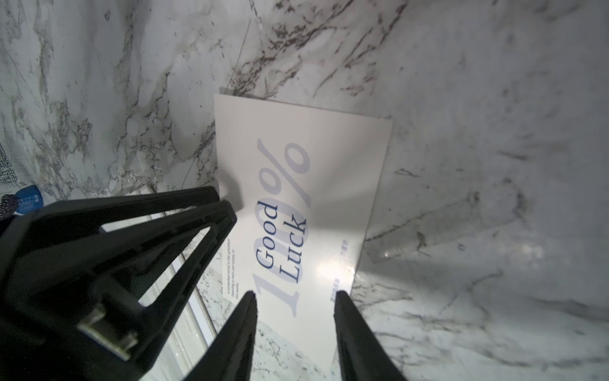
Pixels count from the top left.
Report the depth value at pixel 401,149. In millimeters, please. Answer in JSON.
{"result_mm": 82}

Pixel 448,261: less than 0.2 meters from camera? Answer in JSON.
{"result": true}

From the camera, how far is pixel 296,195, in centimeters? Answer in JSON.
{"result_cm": 11.3}

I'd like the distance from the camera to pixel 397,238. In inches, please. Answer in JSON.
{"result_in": 3.6}

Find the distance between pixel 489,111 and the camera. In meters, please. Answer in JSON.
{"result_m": 0.067}

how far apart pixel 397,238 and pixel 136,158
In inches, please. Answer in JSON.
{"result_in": 8.5}

